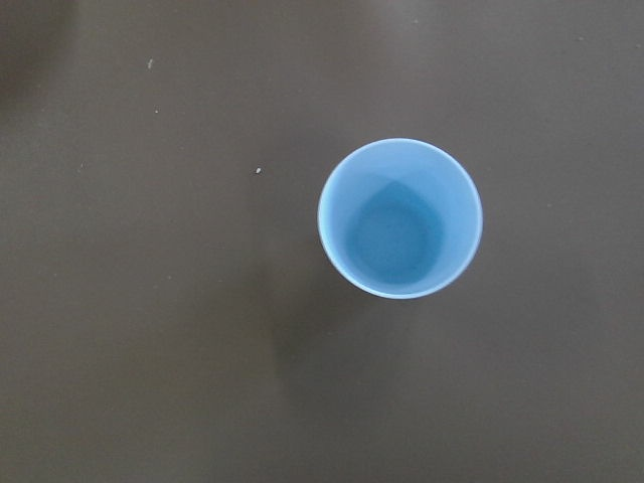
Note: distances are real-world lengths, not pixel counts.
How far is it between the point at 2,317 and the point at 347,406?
23.8 centimetres

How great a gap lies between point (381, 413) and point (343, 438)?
0.03 m

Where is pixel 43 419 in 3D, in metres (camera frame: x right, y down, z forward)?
(-0.181, 0.114, 0.302)

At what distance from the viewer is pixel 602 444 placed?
0.894 ft

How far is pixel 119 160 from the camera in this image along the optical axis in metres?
0.32

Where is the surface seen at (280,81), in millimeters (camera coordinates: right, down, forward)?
(-29, -111, 319)

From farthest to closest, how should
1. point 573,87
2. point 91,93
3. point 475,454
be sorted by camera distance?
1. point 91,93
2. point 573,87
3. point 475,454

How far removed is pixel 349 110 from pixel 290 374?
0.18 metres

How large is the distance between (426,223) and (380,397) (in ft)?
0.36

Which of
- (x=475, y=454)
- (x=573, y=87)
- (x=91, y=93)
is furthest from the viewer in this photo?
(x=91, y=93)

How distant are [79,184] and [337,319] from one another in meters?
0.20

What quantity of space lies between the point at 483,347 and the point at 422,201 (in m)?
0.10

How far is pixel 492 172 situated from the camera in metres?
0.30

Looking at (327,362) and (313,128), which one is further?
(313,128)

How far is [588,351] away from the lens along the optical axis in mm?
280

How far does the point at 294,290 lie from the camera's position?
0.30 meters

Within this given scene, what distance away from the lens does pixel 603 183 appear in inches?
11.49

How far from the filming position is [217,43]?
32.6cm

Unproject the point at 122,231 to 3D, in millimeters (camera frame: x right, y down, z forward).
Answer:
(-134, -8, 315)

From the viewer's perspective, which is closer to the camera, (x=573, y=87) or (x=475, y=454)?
(x=475, y=454)

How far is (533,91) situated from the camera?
0.30 metres

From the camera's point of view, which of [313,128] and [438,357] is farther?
[313,128]

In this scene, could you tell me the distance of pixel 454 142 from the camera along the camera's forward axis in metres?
0.30
